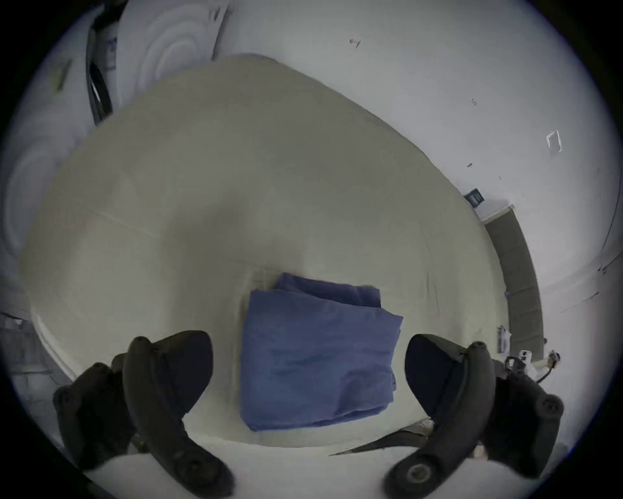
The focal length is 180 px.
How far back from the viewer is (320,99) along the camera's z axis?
523mm

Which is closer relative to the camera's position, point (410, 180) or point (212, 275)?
point (212, 275)

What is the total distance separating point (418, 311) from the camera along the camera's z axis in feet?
1.095

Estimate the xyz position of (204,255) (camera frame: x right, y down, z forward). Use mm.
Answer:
(-130, 6, 199)

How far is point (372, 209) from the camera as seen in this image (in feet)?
1.240

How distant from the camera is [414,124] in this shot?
0.735 meters

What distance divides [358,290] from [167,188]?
33.0 centimetres

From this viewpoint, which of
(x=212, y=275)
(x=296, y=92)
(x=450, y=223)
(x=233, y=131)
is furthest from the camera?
(x=450, y=223)

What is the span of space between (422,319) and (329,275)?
24.6 cm

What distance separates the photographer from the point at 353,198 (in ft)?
1.183

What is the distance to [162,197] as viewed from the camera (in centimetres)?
19.2

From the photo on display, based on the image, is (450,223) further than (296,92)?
Yes

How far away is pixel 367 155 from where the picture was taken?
0.472 m

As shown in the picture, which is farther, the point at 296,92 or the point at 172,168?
the point at 296,92

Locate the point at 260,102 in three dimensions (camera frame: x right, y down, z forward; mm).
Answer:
(-131, -377, 360)

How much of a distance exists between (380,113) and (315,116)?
0.551 metres

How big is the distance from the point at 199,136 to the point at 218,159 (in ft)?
0.244

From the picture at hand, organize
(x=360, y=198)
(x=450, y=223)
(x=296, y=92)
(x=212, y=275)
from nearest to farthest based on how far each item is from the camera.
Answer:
(x=212, y=275), (x=360, y=198), (x=296, y=92), (x=450, y=223)

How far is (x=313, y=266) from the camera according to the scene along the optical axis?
0.265m

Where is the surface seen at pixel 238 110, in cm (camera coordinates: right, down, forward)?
(-16.4, -31.3, 31.4)

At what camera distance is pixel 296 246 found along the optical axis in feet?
0.865

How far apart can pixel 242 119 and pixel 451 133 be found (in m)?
1.069

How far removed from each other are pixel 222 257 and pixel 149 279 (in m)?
0.096
